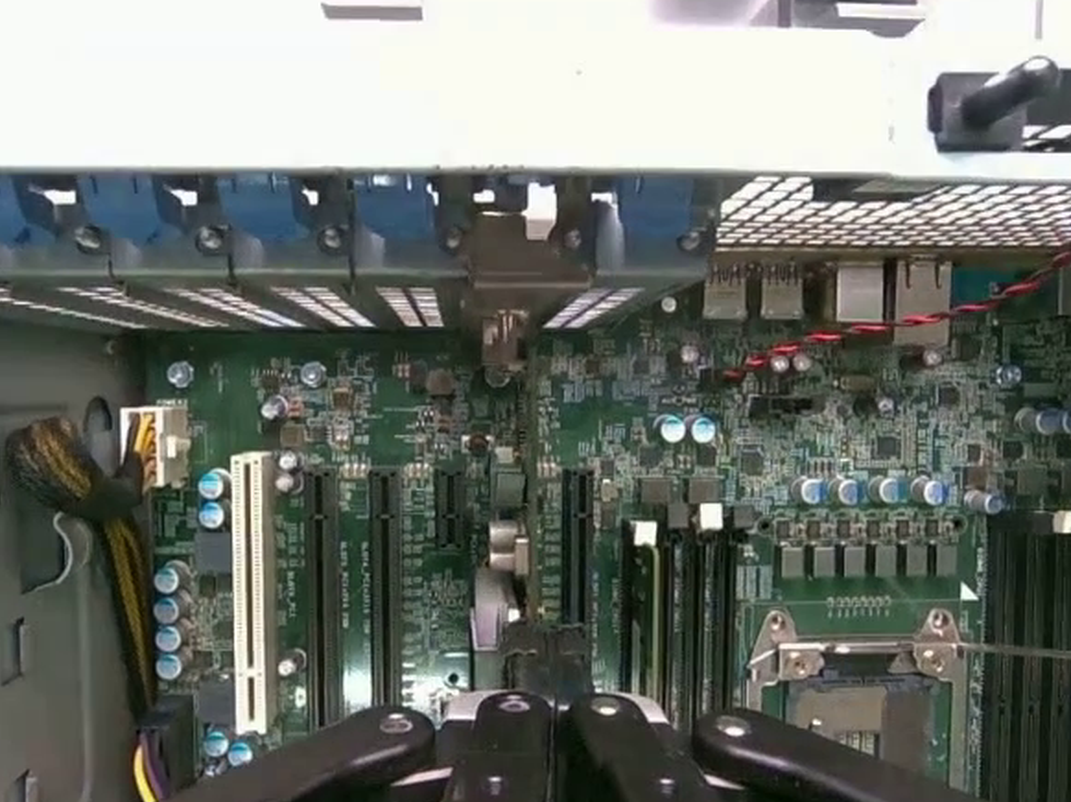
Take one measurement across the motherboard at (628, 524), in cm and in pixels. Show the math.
True size ≈ 27.5 cm
Endpoints: (152, 514), (989, 532)
Apparent size = √((989 - 152)² + (532 - 514)²) = 837 px
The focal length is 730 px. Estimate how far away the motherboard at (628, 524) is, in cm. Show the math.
Depth = focal length · true size / apparent size = 730 · 27.5 / 837 = 24.0 cm
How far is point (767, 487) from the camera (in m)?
0.237
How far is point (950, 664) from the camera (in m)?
0.240
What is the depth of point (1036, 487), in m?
0.238
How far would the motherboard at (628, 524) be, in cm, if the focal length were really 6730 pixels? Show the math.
Depth = focal length · true size / apparent size = 6730 · 27.5 / 837 = 221.1 cm
